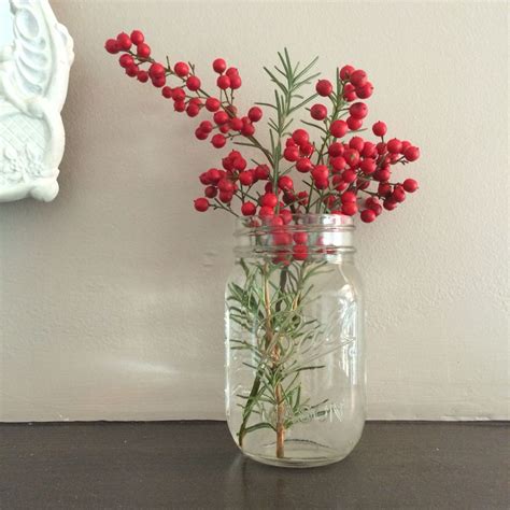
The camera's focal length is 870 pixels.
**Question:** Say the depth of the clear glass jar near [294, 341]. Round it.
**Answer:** 49 centimeters

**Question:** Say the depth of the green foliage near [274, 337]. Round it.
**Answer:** 48 centimeters

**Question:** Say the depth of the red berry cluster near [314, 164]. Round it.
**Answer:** 54 centimeters

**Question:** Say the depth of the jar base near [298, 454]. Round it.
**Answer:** 49 centimeters

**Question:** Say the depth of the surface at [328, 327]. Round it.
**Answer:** 50 centimeters

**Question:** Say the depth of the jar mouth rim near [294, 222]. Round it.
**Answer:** 48 centimeters

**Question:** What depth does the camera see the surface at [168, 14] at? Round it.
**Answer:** 56 centimeters

